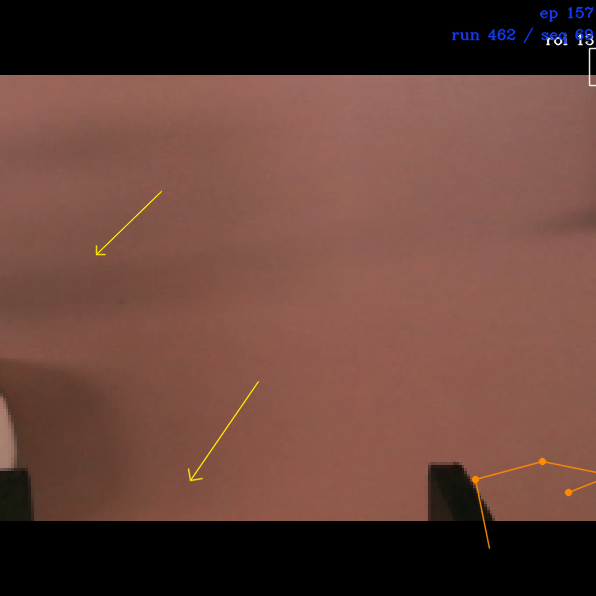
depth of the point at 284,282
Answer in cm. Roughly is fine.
51
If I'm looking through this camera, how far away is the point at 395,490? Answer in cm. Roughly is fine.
57
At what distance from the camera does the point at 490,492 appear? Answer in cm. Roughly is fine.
58
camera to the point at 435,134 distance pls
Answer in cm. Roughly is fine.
48
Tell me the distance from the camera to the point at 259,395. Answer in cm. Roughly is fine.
54
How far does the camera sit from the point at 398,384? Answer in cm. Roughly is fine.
54
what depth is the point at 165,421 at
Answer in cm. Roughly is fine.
54
